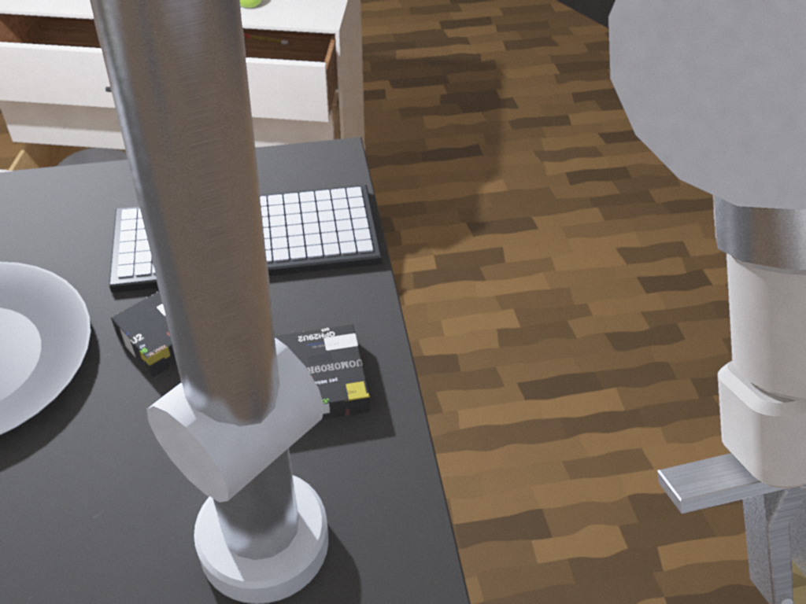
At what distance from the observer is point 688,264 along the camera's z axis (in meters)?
2.348

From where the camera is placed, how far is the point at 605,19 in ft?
10.311

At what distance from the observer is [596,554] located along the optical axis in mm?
1784

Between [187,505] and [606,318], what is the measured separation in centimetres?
157.1

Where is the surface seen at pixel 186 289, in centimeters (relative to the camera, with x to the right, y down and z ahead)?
(-12.1, -0.7, 50.1)

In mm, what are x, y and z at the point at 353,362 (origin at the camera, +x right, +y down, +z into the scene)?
(-49, 61, 895)

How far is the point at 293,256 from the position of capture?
1011mm

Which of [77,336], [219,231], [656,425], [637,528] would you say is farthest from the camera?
[656,425]

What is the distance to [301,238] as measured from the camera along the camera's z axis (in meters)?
1.031

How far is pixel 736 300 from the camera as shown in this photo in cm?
29.3

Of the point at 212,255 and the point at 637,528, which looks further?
the point at 637,528

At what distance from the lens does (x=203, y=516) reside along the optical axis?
767 millimetres

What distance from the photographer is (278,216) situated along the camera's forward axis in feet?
3.466

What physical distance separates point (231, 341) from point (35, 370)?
463 mm

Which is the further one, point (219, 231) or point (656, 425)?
point (656, 425)

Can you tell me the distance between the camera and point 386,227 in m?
2.436

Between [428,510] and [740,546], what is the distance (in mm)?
1219

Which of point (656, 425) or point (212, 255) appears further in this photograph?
point (656, 425)

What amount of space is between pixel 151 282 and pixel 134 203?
0.155 meters

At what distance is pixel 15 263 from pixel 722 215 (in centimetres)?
88.7

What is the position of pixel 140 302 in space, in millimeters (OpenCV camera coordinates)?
(-275, 0, 942)

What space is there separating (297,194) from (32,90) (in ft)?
3.348

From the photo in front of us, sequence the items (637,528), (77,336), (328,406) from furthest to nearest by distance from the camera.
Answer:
(637,528) → (77,336) → (328,406)
